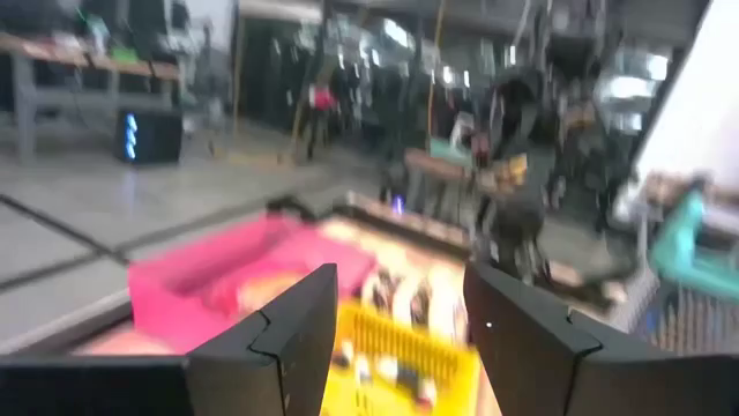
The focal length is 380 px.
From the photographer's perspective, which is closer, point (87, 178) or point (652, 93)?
point (87, 178)

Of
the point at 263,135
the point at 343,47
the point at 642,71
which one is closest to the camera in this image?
the point at 642,71

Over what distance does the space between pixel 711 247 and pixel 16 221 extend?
2.91 m

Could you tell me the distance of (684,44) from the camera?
134.75 inches

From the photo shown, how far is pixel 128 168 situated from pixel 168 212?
3.320 feet

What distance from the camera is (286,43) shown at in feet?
16.04

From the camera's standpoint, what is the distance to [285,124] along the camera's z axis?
5.25 metres

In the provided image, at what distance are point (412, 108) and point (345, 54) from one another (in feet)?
3.54

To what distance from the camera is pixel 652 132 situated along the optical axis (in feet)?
12.35

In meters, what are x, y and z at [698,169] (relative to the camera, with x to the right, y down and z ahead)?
(3.244, -0.422, 3.681)

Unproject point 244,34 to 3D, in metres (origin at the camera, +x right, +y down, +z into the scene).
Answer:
(-1.699, -2.354, 4.928)

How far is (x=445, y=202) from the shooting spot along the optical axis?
10.166 feet

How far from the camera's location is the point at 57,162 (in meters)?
3.03

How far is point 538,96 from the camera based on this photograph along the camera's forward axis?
460 millimetres

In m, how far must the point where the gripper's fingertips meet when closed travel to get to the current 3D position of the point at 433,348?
0.31

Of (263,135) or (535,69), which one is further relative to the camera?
(263,135)

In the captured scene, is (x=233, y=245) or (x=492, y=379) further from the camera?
(x=233, y=245)

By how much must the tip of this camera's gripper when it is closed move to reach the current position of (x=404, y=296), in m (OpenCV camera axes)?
(0.027, 0.079, 0.324)

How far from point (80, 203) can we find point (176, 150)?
52.21 inches

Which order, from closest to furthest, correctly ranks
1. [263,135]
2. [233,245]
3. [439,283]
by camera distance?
[233,245]
[439,283]
[263,135]

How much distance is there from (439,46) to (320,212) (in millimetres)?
4070

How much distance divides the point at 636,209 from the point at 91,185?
169.60 inches

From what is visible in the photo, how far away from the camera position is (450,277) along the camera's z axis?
68.8cm

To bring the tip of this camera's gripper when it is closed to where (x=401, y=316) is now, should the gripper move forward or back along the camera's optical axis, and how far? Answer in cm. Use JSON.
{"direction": "forward", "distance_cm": 31.1}

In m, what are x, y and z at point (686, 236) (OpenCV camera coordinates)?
(0.289, 0.023, 0.340)

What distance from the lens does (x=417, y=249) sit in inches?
30.92

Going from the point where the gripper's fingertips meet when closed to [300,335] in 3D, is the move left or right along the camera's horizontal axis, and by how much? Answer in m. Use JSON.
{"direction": "left", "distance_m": 0.023}
